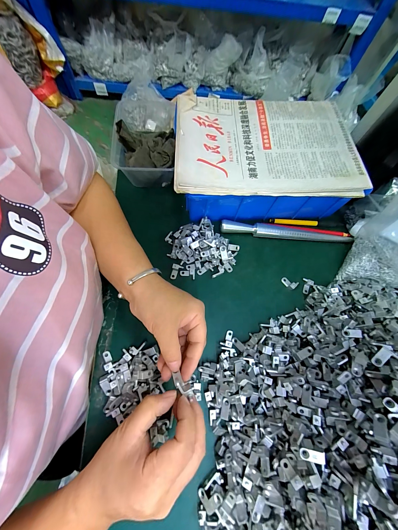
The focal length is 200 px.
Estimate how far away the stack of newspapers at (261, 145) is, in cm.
31.0
